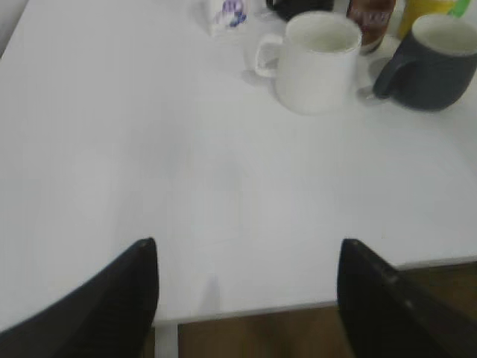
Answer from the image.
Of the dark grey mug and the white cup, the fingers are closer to the white cup.
